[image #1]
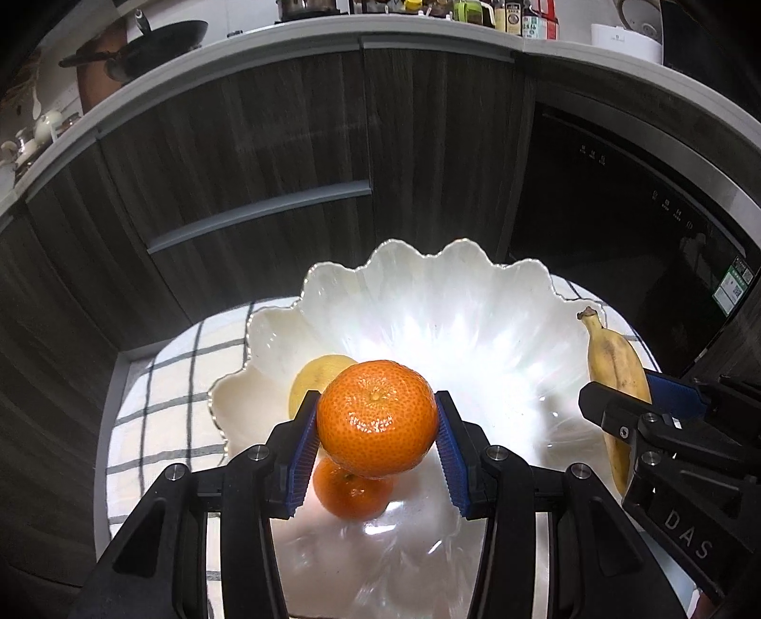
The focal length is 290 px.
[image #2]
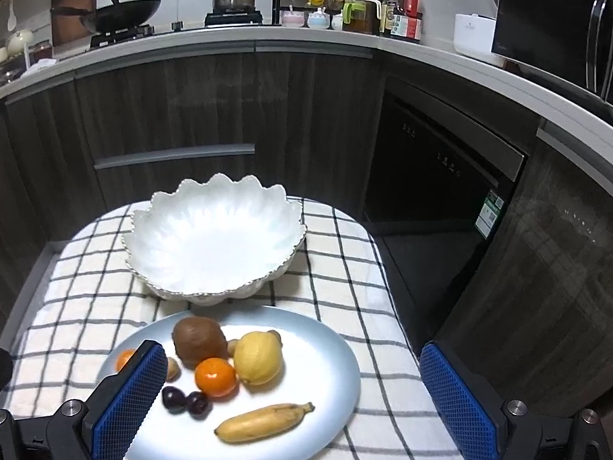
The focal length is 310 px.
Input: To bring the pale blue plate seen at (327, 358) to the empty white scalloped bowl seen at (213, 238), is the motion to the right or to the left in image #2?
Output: left
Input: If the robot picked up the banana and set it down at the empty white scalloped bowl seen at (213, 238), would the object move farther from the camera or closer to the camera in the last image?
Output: farther
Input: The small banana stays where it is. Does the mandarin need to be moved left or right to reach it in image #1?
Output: right
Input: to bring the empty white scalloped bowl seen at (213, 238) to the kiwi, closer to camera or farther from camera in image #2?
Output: closer
